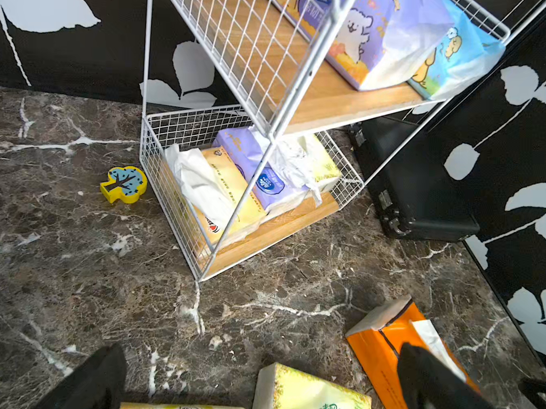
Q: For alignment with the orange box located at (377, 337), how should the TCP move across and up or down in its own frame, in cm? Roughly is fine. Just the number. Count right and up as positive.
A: 14, -20
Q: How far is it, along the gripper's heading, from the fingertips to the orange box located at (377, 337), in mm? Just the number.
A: 169
